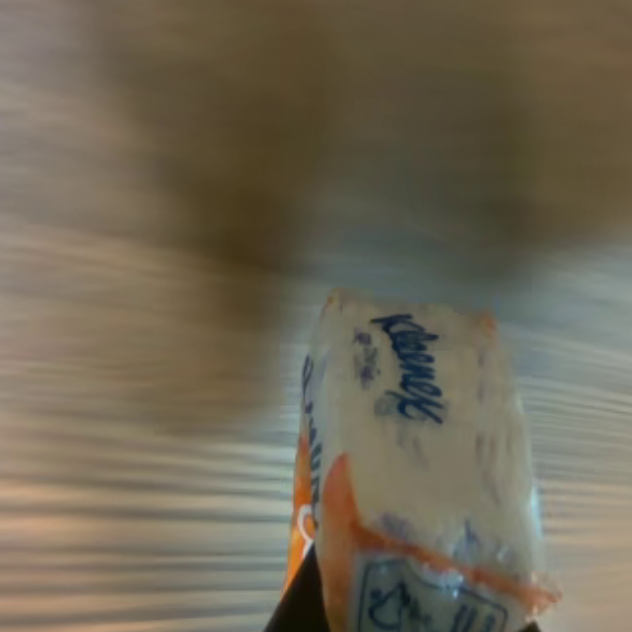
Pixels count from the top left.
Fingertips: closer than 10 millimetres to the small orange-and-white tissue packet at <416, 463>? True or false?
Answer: False
